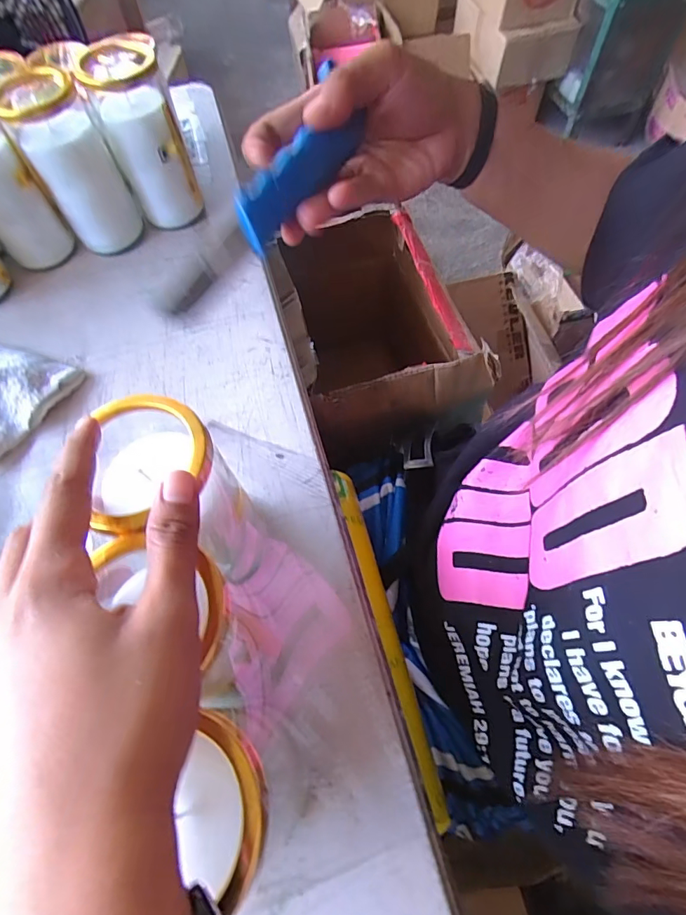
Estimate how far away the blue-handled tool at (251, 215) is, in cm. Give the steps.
Edges: (362, 111), (171, 317)
Physical size across the view ≈ 14.8 cm
Size in the image = √((362 − 171)² + (317 − 111)²) = 281 px
Focal length ≈ 450 px
Depth = focal length × physical size ÷ size in the image = 450 × 14.8 ÷ 281 = 23.7 cm
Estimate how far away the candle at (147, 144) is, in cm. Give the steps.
Edges: (108, 37), (168, 230)
Physical size across the view ≈ 20.3 cm
Size in the image = √((168 − 108)² + (230 − 37)²) = 202 px
Depth = focal length × physical size ÷ size in the image = 450 × 20.3 ÷ 202 = 45.2 cm
